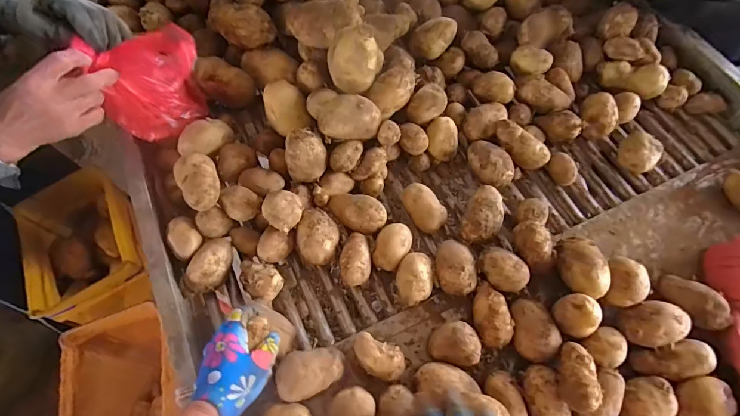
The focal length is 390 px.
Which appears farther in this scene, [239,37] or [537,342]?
[239,37]

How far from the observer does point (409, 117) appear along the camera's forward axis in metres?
0.650

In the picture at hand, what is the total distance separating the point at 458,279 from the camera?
53.0 cm

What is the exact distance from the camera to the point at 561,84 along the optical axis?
2.268 ft

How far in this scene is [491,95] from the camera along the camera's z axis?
0.680m

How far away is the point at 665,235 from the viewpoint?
24.23 inches

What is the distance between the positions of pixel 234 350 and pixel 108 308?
59.8cm

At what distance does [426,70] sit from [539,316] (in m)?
0.439

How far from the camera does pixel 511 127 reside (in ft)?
2.074

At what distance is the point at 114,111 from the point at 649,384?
32.72 inches

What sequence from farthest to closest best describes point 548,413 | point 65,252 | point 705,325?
point 65,252
point 705,325
point 548,413

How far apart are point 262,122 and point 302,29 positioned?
188 mm

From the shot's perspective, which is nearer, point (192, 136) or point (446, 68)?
point (192, 136)

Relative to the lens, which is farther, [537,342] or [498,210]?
[498,210]

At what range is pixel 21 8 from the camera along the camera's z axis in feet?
1.599

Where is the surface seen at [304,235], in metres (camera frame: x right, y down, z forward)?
(-0.094, 0.040, 0.566)

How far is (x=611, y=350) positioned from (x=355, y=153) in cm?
42.9

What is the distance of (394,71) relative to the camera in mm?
614

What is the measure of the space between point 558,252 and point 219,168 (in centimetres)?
51.7

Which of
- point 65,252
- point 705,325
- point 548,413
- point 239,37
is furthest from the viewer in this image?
point 65,252

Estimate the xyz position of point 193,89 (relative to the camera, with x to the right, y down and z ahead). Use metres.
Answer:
(-0.301, -0.203, 0.667)

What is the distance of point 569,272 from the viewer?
53.1 centimetres

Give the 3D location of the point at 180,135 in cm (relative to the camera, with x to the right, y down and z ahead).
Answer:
(-29.8, -11.4, 61.6)
